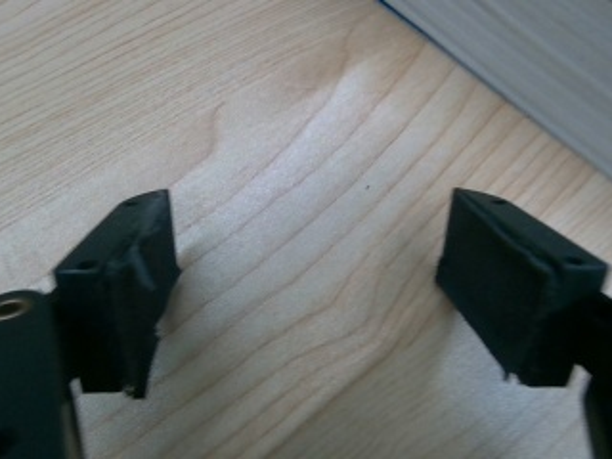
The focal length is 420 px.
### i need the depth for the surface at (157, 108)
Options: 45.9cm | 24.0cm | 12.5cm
12.5cm

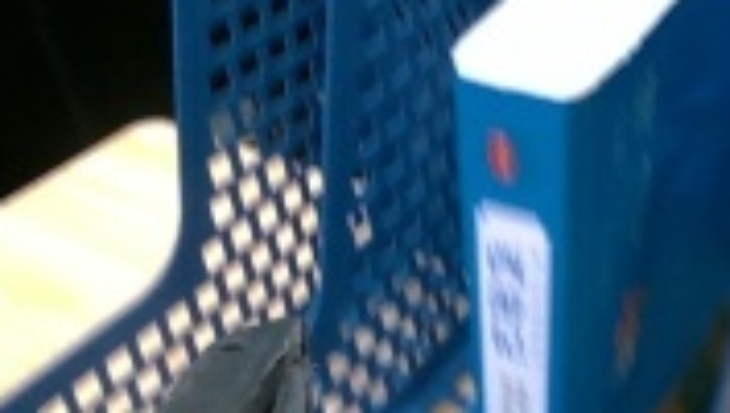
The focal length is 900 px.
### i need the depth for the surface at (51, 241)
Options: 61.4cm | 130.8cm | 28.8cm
61.4cm

